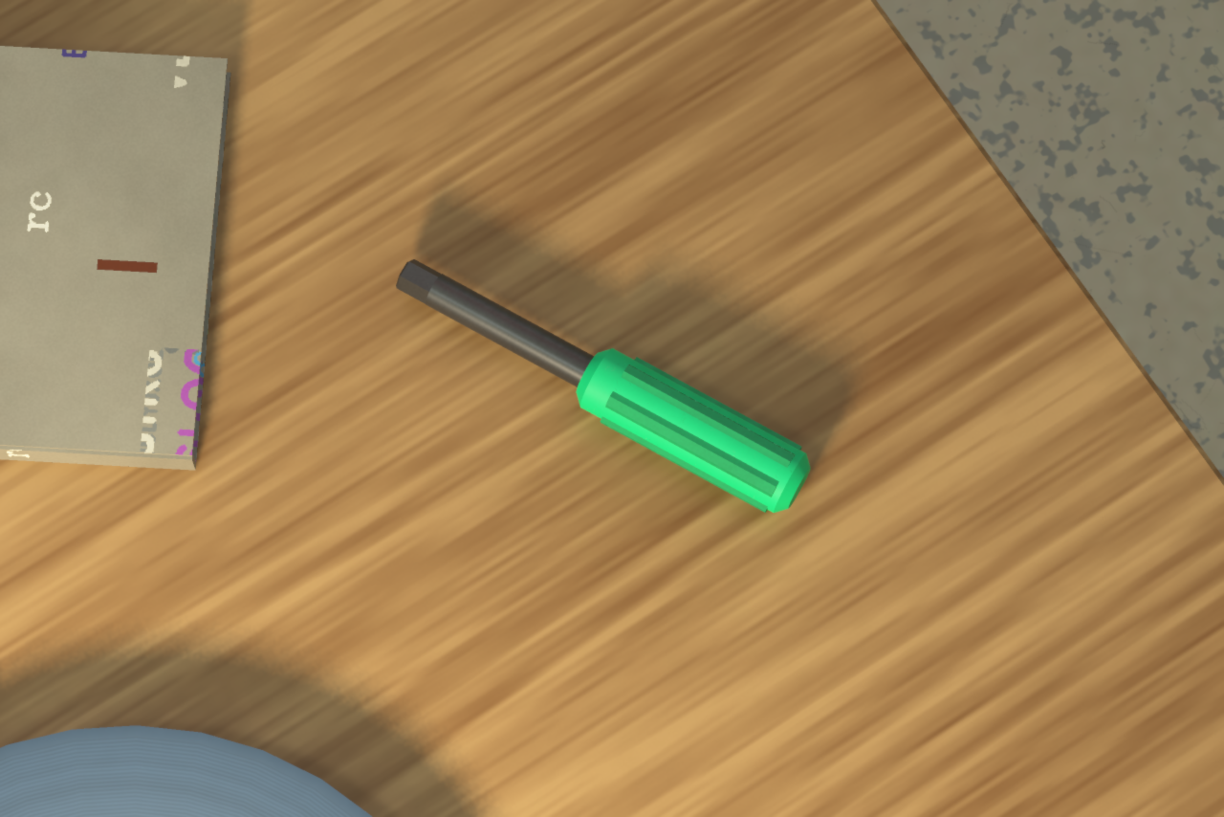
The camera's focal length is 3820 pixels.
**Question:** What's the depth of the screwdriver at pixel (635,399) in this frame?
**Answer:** 105.9 centimetres

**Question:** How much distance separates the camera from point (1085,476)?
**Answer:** 107.4 centimetres

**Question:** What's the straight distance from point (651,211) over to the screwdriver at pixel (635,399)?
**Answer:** 6.5 centimetres

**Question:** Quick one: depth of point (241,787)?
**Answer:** 103.0 centimetres

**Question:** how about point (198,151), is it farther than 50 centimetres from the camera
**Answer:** yes

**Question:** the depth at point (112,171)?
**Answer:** 108.4 centimetres

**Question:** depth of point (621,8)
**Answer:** 111.3 centimetres

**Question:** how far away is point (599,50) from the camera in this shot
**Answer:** 110.9 centimetres

